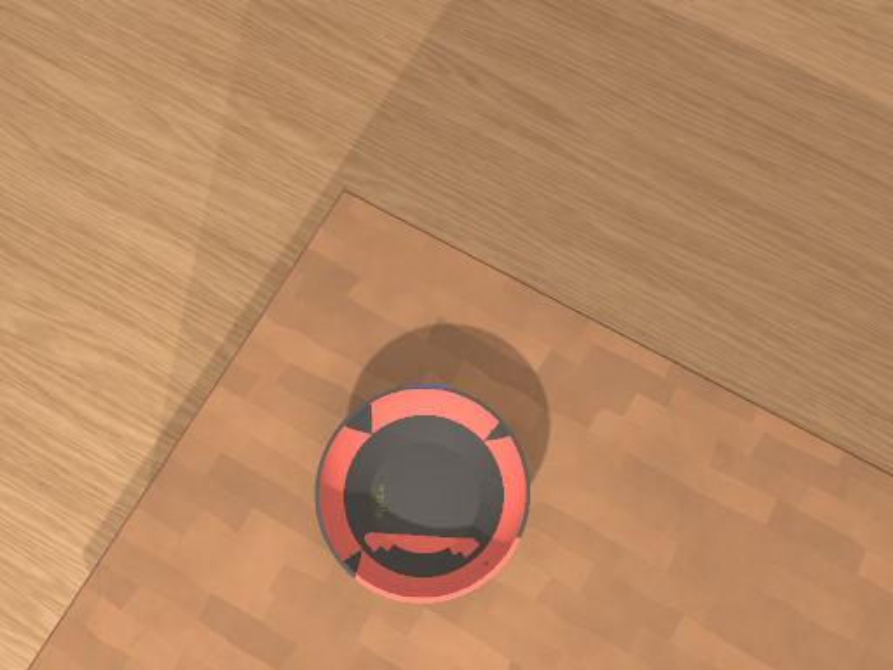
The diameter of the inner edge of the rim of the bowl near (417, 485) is 0.102 m.
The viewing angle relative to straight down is 17 degrees.
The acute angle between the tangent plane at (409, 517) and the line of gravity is 90 degrees.
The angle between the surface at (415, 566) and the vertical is 38 degrees.
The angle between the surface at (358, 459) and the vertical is 36 degrees.
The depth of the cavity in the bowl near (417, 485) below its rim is 0.038 m.
